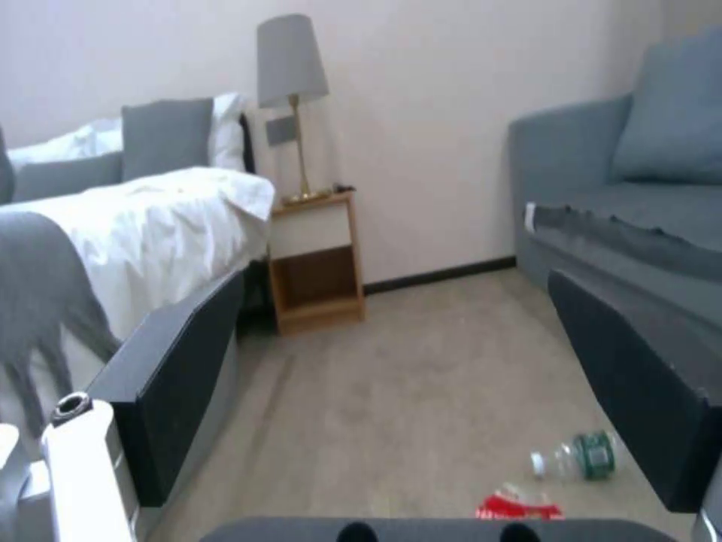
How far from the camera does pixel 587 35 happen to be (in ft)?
5.85

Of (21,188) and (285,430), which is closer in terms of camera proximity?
(285,430)

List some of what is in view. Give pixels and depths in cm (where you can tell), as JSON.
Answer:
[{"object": "red-and-white packet", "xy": [519, 506]}, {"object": "green label", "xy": [598, 455], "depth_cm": 71.1}]

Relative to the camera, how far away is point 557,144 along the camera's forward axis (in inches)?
67.10

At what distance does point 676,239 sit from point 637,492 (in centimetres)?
42.5

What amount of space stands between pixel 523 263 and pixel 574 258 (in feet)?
1.96

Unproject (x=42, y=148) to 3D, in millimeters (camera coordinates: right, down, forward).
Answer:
(-1484, -437, 1690)

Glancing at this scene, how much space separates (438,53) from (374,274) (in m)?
0.89

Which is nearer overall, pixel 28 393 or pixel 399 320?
pixel 28 393

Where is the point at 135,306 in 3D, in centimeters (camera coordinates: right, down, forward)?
(-44.9, 4.6, 72.2)

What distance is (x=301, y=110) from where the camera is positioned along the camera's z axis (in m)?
1.87

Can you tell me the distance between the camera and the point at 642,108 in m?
1.51

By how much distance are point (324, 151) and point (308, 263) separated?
44.4cm

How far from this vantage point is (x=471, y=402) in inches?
40.31

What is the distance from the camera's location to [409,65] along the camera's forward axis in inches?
71.75

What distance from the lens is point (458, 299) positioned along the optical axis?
1.72 m

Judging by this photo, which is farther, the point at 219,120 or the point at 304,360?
the point at 219,120

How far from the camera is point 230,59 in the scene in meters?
1.83
